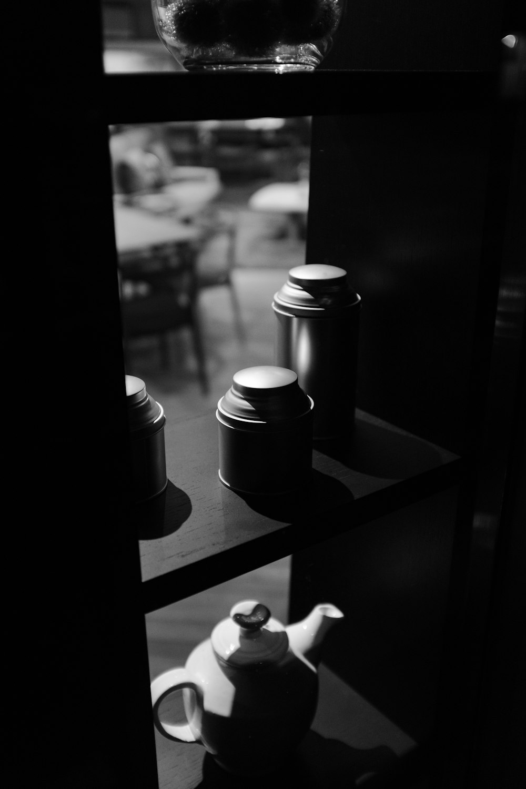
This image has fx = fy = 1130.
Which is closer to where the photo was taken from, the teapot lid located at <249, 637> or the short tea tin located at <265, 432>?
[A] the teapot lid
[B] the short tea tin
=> [B] the short tea tin
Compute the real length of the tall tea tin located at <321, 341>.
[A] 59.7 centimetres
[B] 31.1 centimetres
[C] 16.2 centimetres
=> [C] 16.2 centimetres
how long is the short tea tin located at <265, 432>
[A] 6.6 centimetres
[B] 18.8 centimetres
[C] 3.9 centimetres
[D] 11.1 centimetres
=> [D] 11.1 centimetres
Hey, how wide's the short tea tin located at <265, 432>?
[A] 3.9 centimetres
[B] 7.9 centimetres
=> [B] 7.9 centimetres
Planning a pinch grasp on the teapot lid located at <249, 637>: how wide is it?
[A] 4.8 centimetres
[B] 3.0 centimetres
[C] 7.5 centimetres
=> [C] 7.5 centimetres
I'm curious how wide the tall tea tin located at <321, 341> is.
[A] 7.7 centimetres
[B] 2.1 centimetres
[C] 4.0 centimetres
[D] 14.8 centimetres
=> [A] 7.7 centimetres
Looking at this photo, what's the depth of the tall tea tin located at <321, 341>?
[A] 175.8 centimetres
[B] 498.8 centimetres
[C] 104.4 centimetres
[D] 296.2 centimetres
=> [C] 104.4 centimetres
